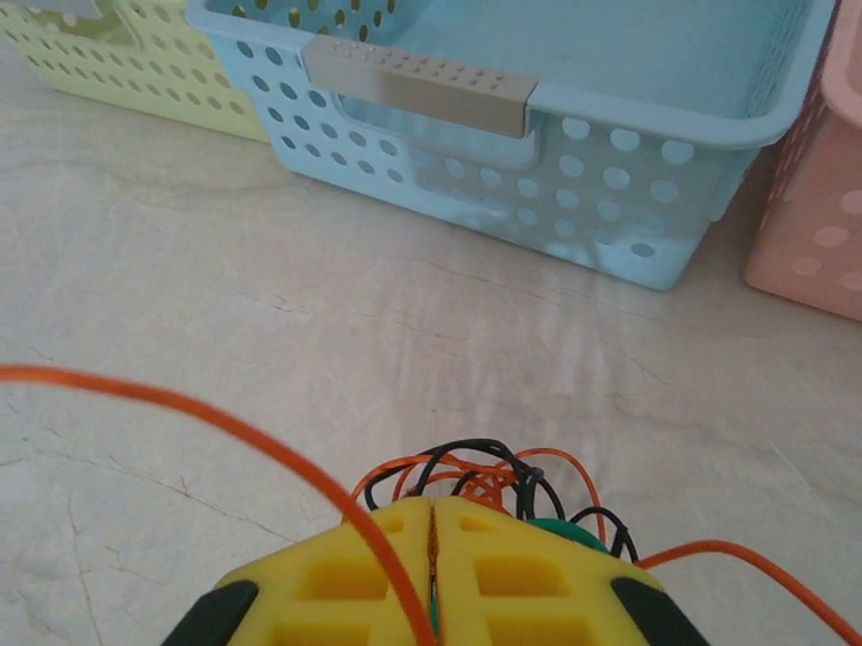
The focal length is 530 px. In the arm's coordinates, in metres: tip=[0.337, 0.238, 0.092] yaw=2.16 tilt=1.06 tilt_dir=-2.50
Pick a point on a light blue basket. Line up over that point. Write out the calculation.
Light blue basket: at (582, 198)
Spot straight below the gripper: (459, 590)
Error right in the image ≈ 0.049 m
Error up in the image ≈ 0.113 m
Image right, in the arm's axes = (cos(yaw), sin(yaw)) = (cos(2.16), sin(2.16)) = (-0.556, 0.831)
Image up, in the arm's axes = (-sin(yaw), cos(yaw)) = (-0.831, -0.556)
Move = error right × image right + error up × image up = 0.049 × (-0.556, 0.831) + 0.113 × (-0.831, -0.556) = (-0.121, -0.022) m
New position = tip + move = (0.337, 0.238) + (-0.121, -0.022) = (0.216, 0.216) m
Length of the move = √((-0.121)² + (-0.022)²) = 0.123 m
Lined up before moving (within 0.02 m)? 0.123 ≥ 0.02, so no
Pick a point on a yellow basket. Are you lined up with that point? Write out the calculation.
Yellow basket: at (136, 57)
Spot straight below the gripper: (459, 590)
Error right in the image ≈ -0.150 m
Error up in the image ≈ 0.238 m
Image right, in the arm's axes = (cos(yaw), sin(yaw)) = (cos(2.16), sin(2.16)) = (-0.556, 0.831)
Image up, in the arm's axes = (-sin(yaw), cos(yaw)) = (-0.831, -0.556)
Move = error right × image right + error up × image up = -0.150 × (-0.556, 0.831) + 0.238 × (-0.831, -0.556) = (-0.114, -0.257) m
New position = tip + move = (0.337, 0.238) + (-0.114, -0.257) = (0.223, -0.019) m
Length of the move = √((-0.114)² + (-0.257)²) = 0.281 m
Lined up (within 0.02 m)? 0.281 ≥ 0.02, so no
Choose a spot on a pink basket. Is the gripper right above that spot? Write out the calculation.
Pink basket: at (806, 255)
Spot straight below the gripper: (459, 590)
Error right in the image ≈ 0.119 m
Error up in the image ≈ 0.091 m
Image right, in the arm's axes = (cos(yaw), sin(yaw)) = (cos(2.16), sin(2.16)) = (-0.556, 0.831)
Image up, in the arm's axes = (-sin(yaw), cos(yaw)) = (-0.831, -0.556)
Move = error right × image right + error up × image up = 0.119 × (-0.556, 0.831) + 0.091 × (-0.831, -0.556) = (-0.142, 0.048) m
New position = tip + move = (0.337, 0.238) + (-0.142, 0.048) = (0.195, 0.286) m
Length of the move = √((-0.142)² + 0.048²) = 0.150 m
Lined up (within 0.02 m)? 0.150 ≥ 0.02, so no
